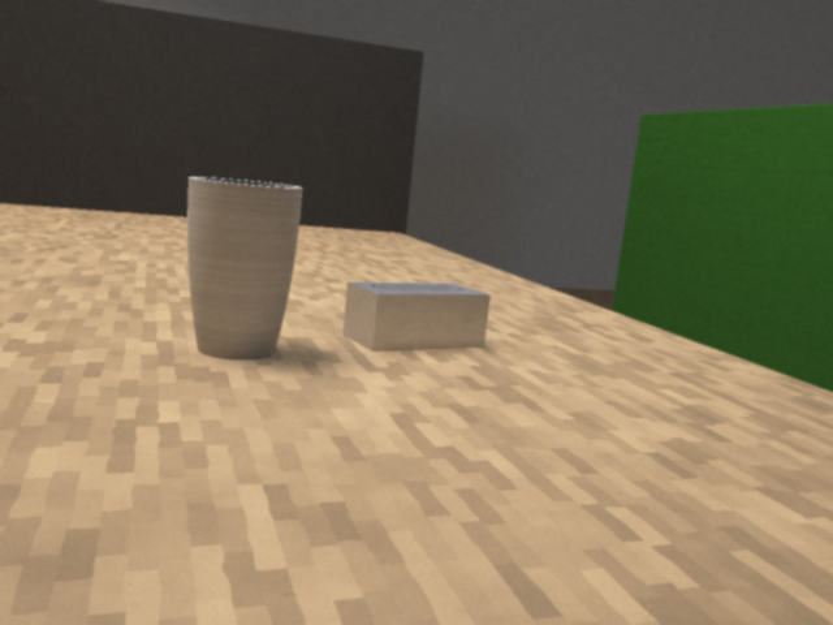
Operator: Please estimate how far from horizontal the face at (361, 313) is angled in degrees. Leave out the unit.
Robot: 90
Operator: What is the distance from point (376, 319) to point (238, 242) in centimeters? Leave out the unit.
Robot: 11
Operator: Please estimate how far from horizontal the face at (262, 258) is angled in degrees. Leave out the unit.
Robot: 87
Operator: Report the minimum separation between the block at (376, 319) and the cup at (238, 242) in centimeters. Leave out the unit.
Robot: 5
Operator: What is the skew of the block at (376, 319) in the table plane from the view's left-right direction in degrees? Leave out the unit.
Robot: 30
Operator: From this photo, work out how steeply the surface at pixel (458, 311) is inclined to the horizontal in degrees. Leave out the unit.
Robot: 90
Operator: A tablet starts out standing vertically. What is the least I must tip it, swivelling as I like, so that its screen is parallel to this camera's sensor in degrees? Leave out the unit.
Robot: 10
